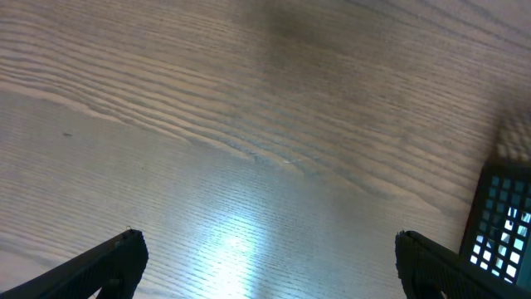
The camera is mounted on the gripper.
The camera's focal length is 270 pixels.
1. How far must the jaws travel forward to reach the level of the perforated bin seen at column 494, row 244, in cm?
13.3
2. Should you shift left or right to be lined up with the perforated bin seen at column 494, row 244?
right
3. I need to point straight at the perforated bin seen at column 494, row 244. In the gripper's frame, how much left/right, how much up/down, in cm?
23.4 to the right, 13.5 down
